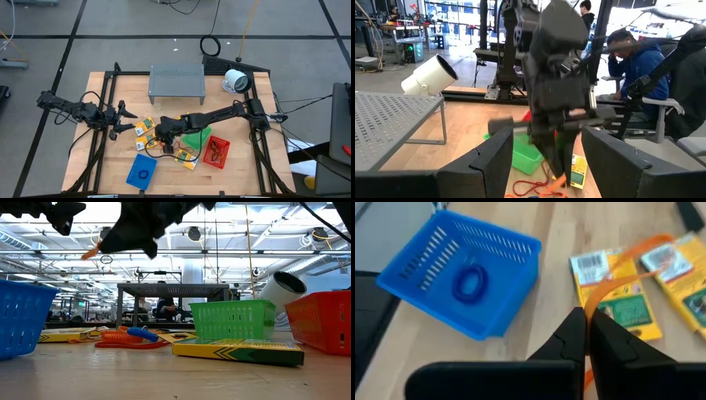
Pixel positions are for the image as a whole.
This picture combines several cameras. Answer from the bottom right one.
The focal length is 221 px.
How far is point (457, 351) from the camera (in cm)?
24.1
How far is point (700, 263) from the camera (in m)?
0.240
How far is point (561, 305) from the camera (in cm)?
25.2
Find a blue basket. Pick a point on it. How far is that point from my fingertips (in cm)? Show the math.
Where the fingertips would meet: pixel (584, 315), depth ≈ 10.9 cm
Blue basket: pixel (491, 266), depth ≈ 28.7 cm
Ahead = object depth - fingertip depth = 28.7 - 10.9 = 17.8 cm
Right of the fingertips ≈ -10.5 cm
Down from the fingertips ≈ -3.4 cm
Total distance = √(ahead² + right² + down²) = √(17.8² + (-10.5)² + (-3.4)²) = 20.9 cm
